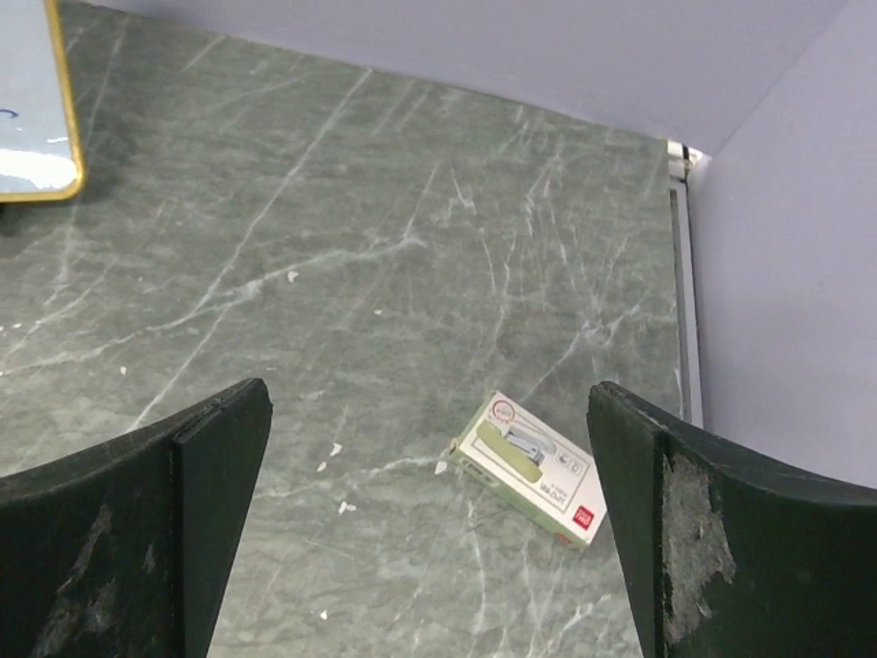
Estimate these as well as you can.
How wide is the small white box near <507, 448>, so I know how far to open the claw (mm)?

59 mm.

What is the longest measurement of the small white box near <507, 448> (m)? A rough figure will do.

0.11 m.

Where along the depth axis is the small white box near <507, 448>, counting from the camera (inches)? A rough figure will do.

15 in.

